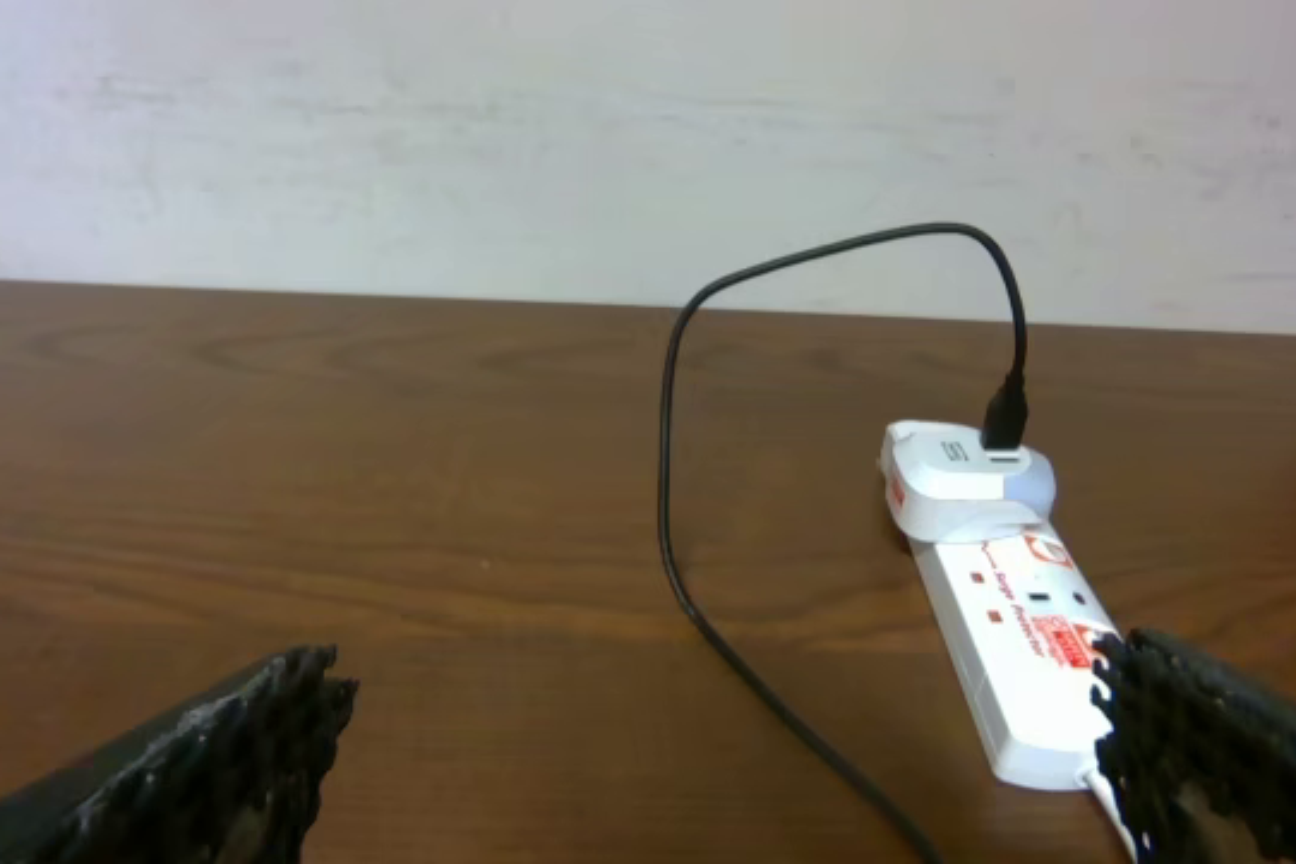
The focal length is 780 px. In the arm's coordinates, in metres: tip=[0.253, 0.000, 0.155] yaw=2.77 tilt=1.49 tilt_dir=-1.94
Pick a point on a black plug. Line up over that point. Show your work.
Black plug: pixel (1004, 428)
Where the gripper would land: below the image
Offset right in the image ≈ 0.136 m
Offset up in the image ≈ 0.240 m
Image right, in the arm's axes = (cos(yaw), sin(yaw)) = (cos(2.77), sin(2.77)) = (-0.932, 0.363)
Image up, in the arm's axes = (-sin(yaw), cos(yaw)) = (-0.363, -0.932)
Move = offset right × image right + offset up × image up = 0.136 × (-0.932, 0.363) + 0.240 × (-0.363, -0.932) = (-0.214, -0.174) m
New position = tip + move = (0.253, 0.000) + (-0.214, -0.174) = (0.039, -0.174) m
Length of the move = √((-0.214)² + (-0.174)²) = 0.276 m
Lined up before the move (within 0.02 m)? 0.276 ≥ 0.02, so no
